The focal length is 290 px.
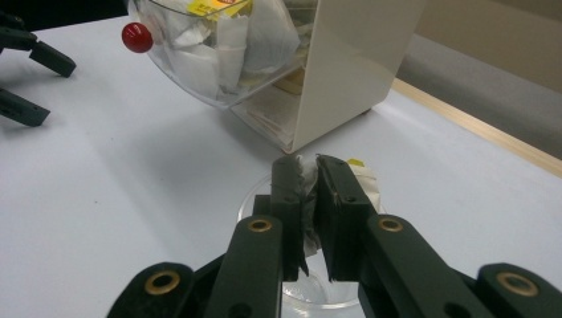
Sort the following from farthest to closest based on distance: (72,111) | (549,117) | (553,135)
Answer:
(549,117) → (553,135) → (72,111)

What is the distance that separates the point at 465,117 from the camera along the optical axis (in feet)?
1.355

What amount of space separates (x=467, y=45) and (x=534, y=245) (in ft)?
4.873

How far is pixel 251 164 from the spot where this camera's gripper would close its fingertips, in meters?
0.168

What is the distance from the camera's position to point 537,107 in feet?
5.882

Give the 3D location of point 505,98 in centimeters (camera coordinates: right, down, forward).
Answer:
(144.9, -38.7, 184.0)

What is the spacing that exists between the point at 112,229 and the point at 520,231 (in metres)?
0.341

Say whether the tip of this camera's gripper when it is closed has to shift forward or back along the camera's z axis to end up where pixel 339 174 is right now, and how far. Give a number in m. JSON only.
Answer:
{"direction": "back", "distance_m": 0.019}

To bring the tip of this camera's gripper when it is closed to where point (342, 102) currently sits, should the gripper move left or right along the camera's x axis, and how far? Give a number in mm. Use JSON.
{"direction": "right", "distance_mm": 50}

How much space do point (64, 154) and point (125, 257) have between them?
0.132 m

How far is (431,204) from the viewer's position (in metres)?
0.264

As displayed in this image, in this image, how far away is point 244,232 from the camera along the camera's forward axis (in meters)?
0.068

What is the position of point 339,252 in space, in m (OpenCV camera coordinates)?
(0.016, 0.026, 0.079)

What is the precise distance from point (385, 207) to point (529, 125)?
6.399ft

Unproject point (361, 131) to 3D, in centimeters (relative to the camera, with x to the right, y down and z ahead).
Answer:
(9.2, -3.1, 32.8)

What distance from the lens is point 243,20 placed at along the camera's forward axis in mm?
154

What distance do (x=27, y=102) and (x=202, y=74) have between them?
21.8cm

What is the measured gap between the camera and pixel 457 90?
1.847m

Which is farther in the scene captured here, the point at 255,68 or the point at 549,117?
the point at 549,117

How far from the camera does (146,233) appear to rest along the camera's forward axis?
21.7 cm

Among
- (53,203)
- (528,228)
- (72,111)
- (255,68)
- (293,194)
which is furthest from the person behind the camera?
(72,111)

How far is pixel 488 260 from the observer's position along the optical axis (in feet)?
0.750

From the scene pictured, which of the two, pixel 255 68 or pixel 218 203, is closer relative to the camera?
pixel 255 68

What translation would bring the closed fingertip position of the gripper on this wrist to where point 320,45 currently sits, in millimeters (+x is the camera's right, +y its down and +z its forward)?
(18, -84, 85)

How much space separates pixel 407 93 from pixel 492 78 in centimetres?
196.1

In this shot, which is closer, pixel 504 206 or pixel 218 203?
pixel 218 203

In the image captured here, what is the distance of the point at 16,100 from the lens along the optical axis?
260mm
